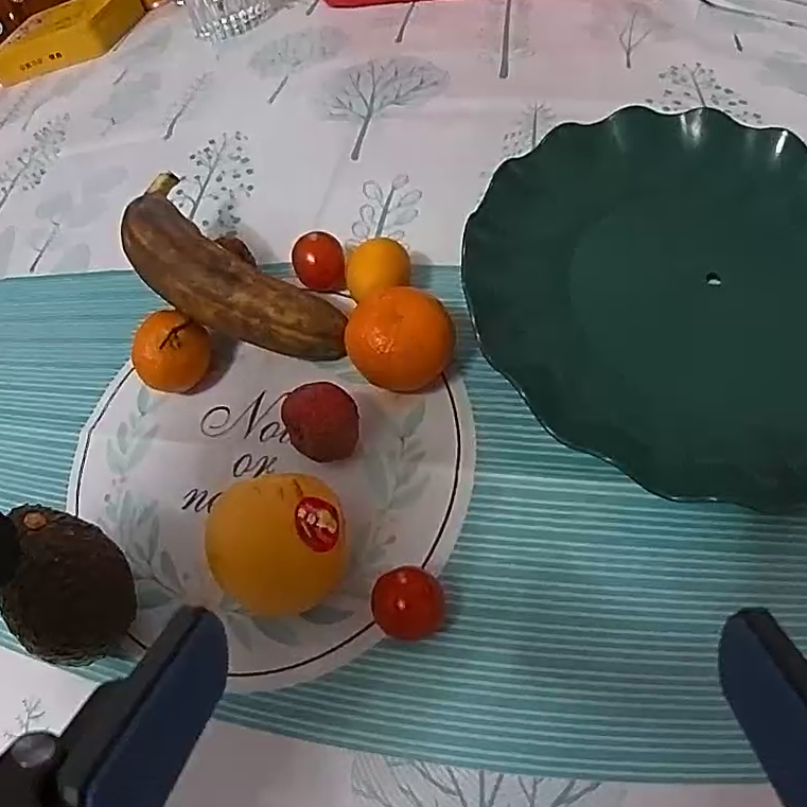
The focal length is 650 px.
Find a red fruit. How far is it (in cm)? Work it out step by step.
Location: (408, 602)
Endpoints: (407, 566), (407, 639)
Span in the image = 639 − 566 = 73 px
Real span ≈ 2.7 cm
Depth = focal length × real span ÷ span in the image = 650 × 2.7 ÷ 73 = 24.0 cm
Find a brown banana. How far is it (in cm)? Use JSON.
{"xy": [203, 277], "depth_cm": 26.8}
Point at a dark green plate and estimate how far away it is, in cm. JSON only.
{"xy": [703, 301], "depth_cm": 28.8}
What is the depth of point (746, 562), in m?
0.239
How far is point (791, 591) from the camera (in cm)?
23.1
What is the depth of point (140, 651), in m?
0.242
